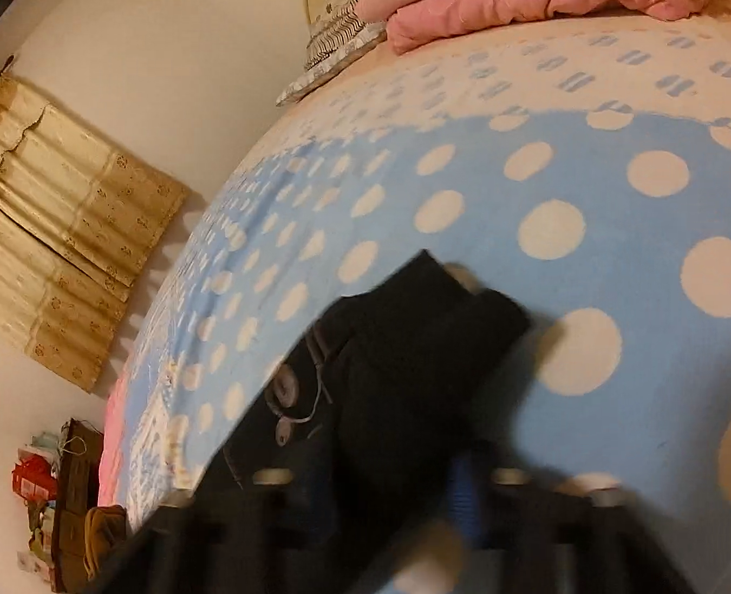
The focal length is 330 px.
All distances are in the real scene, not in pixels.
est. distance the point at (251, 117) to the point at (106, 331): 146.4 cm
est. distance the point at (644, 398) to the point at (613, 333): 2.8 cm
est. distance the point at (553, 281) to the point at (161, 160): 191.8 cm
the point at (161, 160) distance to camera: 143.9 cm
